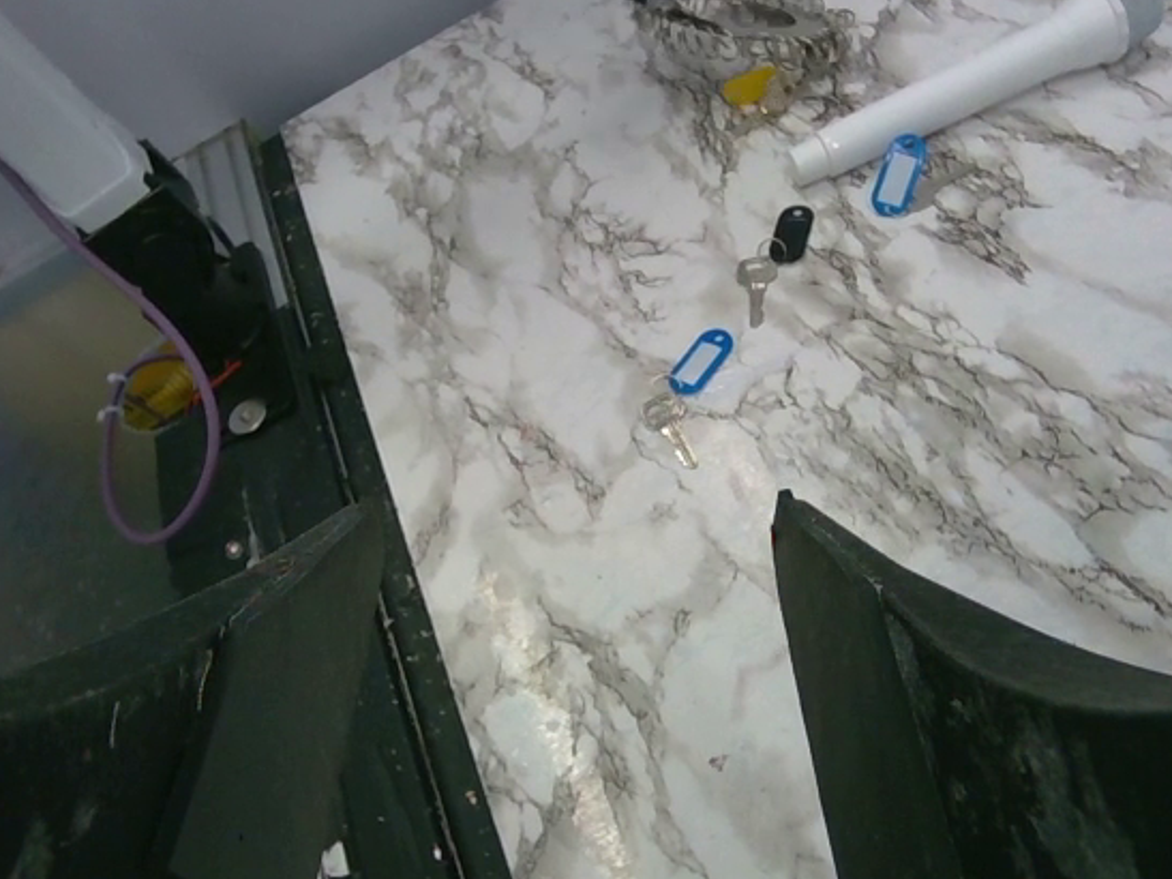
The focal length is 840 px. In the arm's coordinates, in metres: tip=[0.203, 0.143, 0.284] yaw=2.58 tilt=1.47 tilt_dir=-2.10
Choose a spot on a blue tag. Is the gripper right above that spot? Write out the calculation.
Blue tag: at (907, 157)
Going straight down, the gripper lands at: (774, 791)
Offset right in the image ≈ 0.123 m
Offset up in the image ≈ 0.336 m
Image right, in the arm's axes = (cos(yaw), sin(yaw)) = (cos(2.58), sin(2.58)) = (-0.846, 0.533)
Image up, in the arm's axes = (-sin(yaw), cos(yaw)) = (-0.533, -0.846)
Move = offset right × image right + offset up × image up = 0.123 × (-0.846, 0.533) + 0.336 × (-0.533, -0.846) = (-0.283, -0.219) m
New position = tip + move = (0.203, 0.143) + (-0.283, -0.219) = (-0.080, -0.076) m
Distance to move = √((-0.283)² + (-0.219)²) = 0.358 m
Lined up (within 0.02 m)? 0.358 ≥ 0.02, so no
